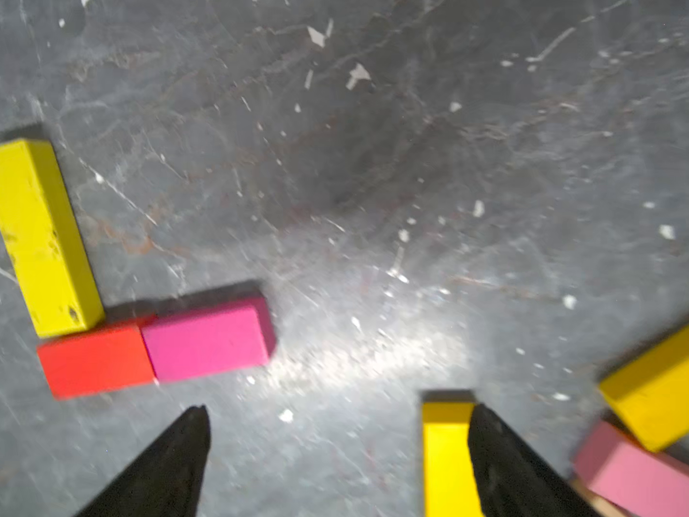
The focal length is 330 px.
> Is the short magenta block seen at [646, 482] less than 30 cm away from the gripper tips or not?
yes
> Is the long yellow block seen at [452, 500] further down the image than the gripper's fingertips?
yes
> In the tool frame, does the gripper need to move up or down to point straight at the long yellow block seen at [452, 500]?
down
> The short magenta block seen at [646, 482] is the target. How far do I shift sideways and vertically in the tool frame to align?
right by 14.1 cm, down by 7.8 cm
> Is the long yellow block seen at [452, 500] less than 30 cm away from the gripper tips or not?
yes
